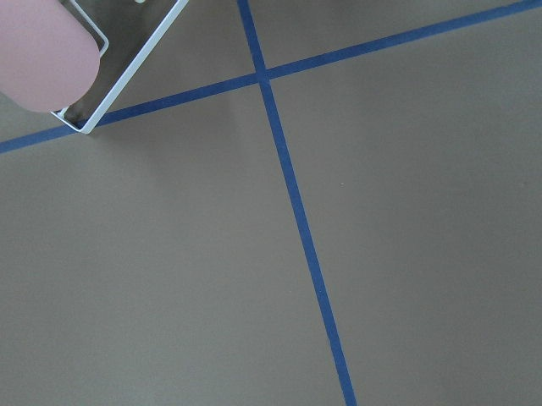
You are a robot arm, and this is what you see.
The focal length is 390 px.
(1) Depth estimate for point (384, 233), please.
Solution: ~36 centimeters
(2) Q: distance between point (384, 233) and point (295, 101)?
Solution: ~15 centimeters
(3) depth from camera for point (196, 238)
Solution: ~36 centimeters
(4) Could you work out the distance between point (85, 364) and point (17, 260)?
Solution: ~11 centimeters
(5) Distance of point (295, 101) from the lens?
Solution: ~36 centimeters
